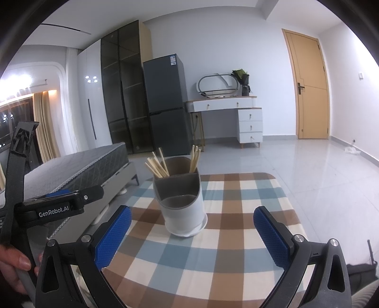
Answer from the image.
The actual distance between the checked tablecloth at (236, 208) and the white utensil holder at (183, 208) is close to 8 inches.
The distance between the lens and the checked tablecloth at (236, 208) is 16 inches.
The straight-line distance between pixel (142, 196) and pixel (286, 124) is 100 inches.
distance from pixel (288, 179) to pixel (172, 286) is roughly 49 inches
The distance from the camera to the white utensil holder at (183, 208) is 12 inches.
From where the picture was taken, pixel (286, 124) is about 83 inches away.
